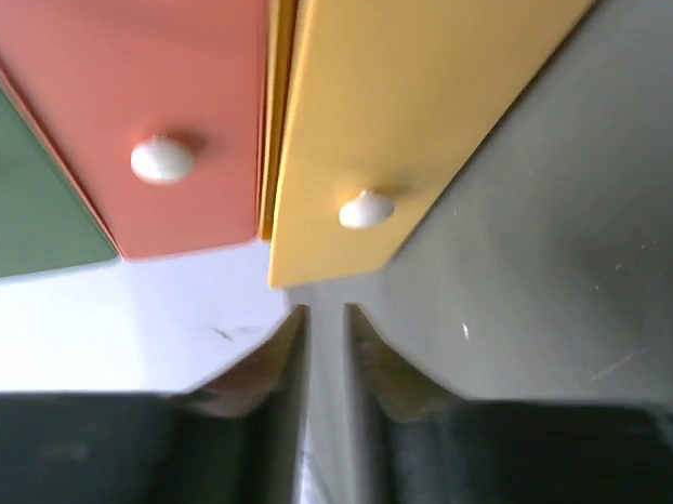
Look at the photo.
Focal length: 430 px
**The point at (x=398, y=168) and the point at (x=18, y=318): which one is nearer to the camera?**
Pretty sure it's the point at (x=398, y=168).

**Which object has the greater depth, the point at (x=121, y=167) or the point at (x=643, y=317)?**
The farther one is the point at (x=121, y=167).

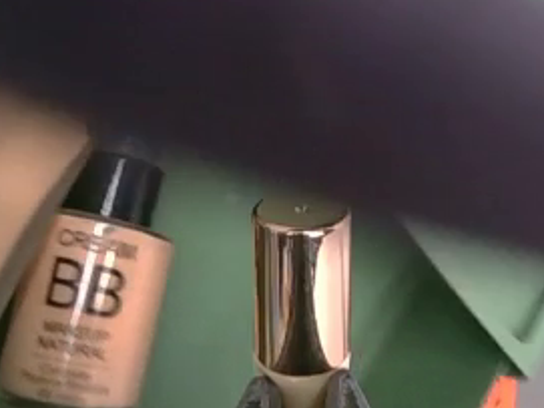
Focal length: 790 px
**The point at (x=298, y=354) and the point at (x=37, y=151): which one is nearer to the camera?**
Pretty sure it's the point at (x=298, y=354).

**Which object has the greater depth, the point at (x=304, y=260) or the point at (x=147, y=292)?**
The farther one is the point at (x=147, y=292).

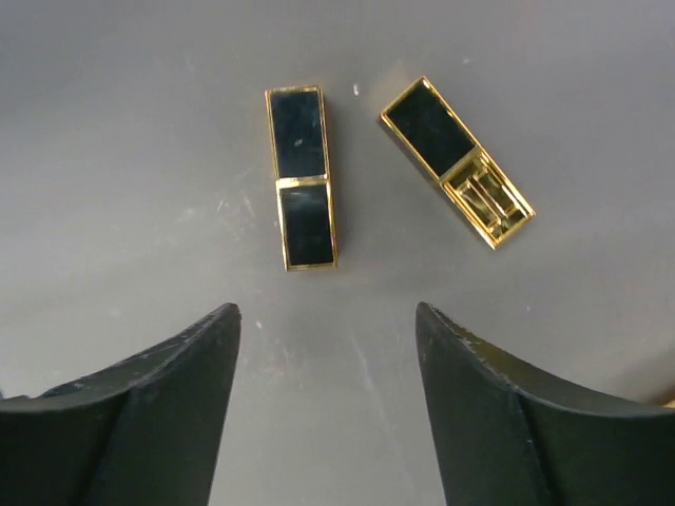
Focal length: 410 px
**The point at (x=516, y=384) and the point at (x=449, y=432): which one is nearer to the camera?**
Pretty sure it's the point at (x=516, y=384).

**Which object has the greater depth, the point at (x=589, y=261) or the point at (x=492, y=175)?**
The farther one is the point at (x=589, y=261).

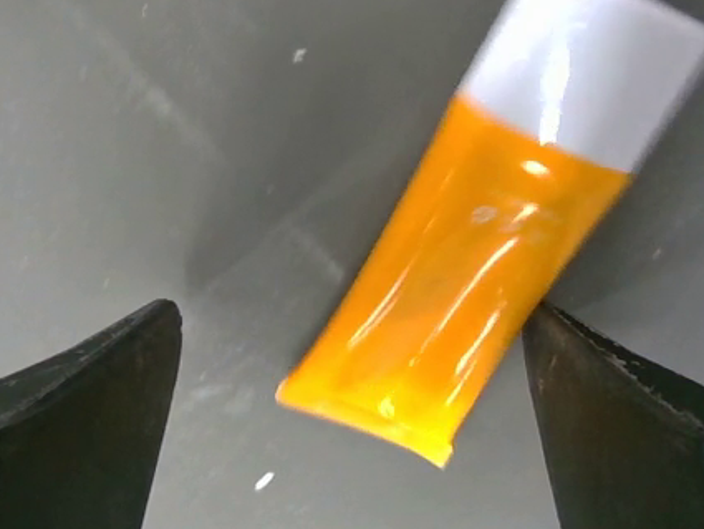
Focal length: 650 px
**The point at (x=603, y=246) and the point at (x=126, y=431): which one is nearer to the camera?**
Pretty sure it's the point at (x=126, y=431).

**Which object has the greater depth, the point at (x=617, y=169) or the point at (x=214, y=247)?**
The farther one is the point at (x=214, y=247).

